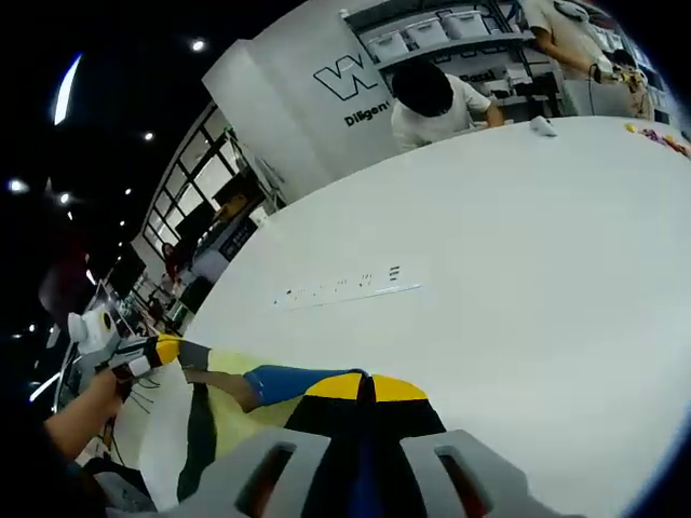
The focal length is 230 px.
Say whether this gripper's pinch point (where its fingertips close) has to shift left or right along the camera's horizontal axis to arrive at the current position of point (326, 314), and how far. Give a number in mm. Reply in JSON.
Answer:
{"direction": "left", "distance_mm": 53}

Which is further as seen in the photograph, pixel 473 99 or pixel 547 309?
pixel 473 99

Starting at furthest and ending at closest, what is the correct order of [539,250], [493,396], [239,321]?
[239,321], [539,250], [493,396]

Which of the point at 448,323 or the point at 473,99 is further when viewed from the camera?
the point at 473,99

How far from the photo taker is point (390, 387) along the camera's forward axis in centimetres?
8.9

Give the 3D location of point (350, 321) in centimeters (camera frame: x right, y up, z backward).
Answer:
(-0.8, -6.7, -28.7)

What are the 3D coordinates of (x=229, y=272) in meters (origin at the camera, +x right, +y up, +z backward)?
(-0.466, -0.014, -0.747)

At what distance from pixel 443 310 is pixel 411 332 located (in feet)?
0.136

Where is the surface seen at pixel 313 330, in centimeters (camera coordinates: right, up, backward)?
(-5.9, -8.7, -30.6)

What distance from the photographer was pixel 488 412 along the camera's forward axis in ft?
0.428

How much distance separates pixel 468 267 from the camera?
252 mm

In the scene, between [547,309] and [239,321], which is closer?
[547,309]

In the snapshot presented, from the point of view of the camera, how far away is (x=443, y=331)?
210 mm

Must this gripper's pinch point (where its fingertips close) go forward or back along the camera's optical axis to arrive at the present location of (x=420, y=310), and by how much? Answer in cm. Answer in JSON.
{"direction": "forward", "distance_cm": 11.7}

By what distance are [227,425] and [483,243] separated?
1.397ft

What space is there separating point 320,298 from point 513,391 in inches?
11.50

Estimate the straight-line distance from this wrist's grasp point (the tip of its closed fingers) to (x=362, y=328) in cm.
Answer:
14.0

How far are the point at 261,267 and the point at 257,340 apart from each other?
289 millimetres

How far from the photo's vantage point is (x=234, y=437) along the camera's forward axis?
20.1 centimetres

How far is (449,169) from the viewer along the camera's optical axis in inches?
18.71

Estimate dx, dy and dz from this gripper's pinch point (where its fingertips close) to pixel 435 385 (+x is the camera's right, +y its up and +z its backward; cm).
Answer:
(5.8, -4.8, -4.6)

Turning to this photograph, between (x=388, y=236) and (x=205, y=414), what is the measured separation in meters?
0.432

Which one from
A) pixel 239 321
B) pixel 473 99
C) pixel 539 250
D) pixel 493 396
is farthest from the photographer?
pixel 473 99

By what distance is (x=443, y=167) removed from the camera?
50.1 centimetres

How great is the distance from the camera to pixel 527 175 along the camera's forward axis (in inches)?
12.27

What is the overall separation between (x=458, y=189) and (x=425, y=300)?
0.861ft

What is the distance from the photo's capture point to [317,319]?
0.318 meters
